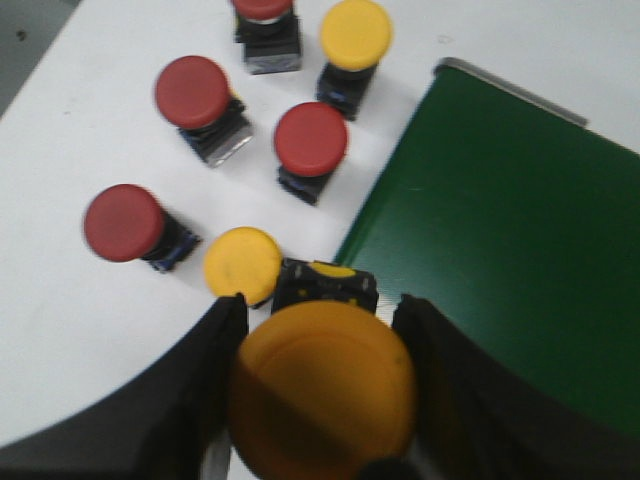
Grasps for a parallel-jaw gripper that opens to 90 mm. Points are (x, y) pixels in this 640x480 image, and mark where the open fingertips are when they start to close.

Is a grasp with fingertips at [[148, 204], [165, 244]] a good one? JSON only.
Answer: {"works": false, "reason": "too_narrow"}

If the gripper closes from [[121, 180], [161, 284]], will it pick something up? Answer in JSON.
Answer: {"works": true}

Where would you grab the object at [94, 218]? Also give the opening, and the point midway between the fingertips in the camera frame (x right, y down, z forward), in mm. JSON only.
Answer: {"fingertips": [[121, 284], [166, 177]], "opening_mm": 62, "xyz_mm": [-96, 7, 267]}

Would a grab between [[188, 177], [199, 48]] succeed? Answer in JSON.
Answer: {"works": true}

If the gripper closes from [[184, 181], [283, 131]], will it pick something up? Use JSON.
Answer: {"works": false, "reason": "slips"}

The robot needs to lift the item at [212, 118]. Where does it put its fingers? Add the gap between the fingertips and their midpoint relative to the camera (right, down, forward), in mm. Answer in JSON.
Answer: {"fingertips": [[158, 141], [251, 84]], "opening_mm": 61, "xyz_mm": [-65, -59, 277]}

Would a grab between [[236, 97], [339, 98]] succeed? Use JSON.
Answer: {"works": false, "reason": "slips"}

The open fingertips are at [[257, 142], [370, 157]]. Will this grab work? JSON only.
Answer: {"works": true}

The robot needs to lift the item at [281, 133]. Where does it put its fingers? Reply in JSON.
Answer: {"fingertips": [[259, 159], [366, 149]]}

